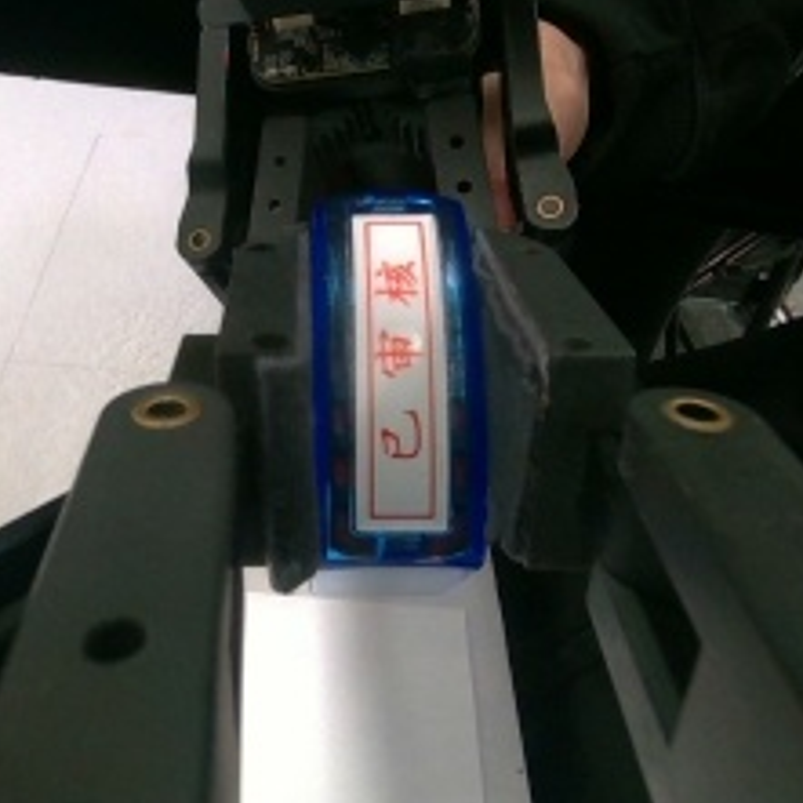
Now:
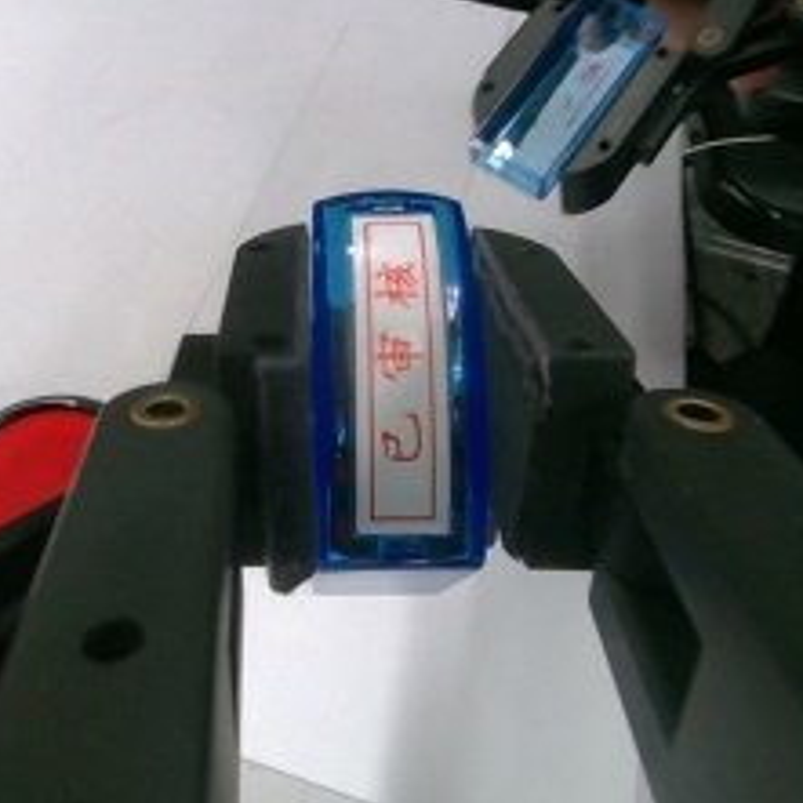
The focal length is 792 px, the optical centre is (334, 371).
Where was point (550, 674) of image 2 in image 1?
[389, 759]
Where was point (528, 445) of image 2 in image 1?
on the gripper
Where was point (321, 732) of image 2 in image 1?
out of view
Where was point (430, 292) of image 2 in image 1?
moved
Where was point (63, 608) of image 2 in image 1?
on the gripper
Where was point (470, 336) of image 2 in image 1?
moved
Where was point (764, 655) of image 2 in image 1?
on the gripper
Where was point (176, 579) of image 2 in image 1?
on the gripper
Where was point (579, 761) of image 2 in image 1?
out of view
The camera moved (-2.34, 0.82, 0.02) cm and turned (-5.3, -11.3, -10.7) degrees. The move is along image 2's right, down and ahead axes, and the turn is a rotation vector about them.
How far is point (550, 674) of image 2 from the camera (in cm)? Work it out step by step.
In image 1: (389, 759)
Lens distortion: small
Without the rotation = (389, 759) rotated by (5.3, 11.3, 10.7) degrees = (477, 698)
Shift in x = 477 - 550 = -73 px
Pixels from centre = 477 - 334 = 143 px
Depth = (focal length * move right - pixels from centre * move ahead) / shift = (792 * (-2.34) - 143 * 0.02) / (-73) = (-1853.28 - 2.86) / (-73) = -1856.14 / (-73) = 25.4 cm
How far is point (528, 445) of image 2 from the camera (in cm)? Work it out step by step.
In image 1: it moves with the camera, so can't triangulate
Depth by eye: about 8.8 cm
